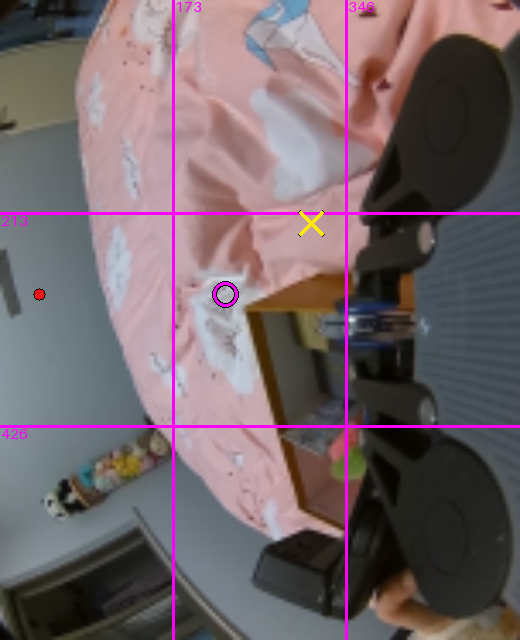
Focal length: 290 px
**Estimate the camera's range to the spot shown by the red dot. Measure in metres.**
Roughly 1.509 m.

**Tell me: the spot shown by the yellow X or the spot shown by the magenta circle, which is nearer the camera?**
The nearer one is the spot shown by the yellow X.

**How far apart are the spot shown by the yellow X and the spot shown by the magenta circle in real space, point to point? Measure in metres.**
Approximately 0.182 m.

